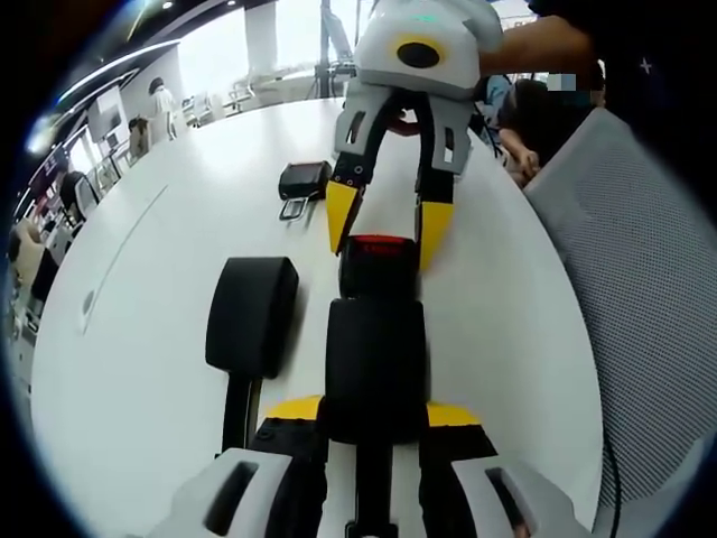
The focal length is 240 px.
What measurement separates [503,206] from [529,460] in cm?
24.8

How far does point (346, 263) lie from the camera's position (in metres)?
0.146

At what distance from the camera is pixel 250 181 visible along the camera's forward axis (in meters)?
0.246

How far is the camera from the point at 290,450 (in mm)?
61

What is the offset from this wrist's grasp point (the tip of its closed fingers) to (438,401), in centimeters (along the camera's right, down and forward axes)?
(3.6, 1.0, 0.9)

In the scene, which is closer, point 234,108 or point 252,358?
point 252,358

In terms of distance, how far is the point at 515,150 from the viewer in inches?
25.07

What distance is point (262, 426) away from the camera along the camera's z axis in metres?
0.071

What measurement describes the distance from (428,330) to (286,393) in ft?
0.322

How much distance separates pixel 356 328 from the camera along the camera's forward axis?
0.359ft

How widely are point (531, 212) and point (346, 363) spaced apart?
27.4 centimetres

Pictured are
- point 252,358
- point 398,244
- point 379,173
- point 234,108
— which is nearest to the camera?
point 252,358

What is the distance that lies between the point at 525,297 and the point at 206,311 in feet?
0.837

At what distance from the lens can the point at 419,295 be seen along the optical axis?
0.538ft

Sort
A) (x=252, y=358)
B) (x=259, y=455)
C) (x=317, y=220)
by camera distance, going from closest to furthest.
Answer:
(x=259, y=455)
(x=252, y=358)
(x=317, y=220)

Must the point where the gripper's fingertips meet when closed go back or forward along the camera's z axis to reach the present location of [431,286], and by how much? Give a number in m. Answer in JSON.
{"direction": "forward", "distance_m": 0.053}

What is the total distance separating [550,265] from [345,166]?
0.684ft

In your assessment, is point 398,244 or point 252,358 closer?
point 252,358

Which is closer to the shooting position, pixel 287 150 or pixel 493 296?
pixel 493 296

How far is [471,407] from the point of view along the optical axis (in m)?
0.122

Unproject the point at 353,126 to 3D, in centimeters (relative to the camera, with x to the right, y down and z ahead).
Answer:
(-1.2, -11.2, 13.7)

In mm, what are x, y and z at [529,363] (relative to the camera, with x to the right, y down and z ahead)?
(113, 55, 135)

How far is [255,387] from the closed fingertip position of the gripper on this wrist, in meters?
0.074

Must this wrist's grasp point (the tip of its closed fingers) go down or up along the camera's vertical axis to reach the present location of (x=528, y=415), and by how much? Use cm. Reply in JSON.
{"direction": "down", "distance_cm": 2.7}

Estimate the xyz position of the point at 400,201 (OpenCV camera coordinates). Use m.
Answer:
(0.029, -0.084, 0.221)

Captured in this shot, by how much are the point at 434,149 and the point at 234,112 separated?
414.9cm

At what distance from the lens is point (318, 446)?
66mm
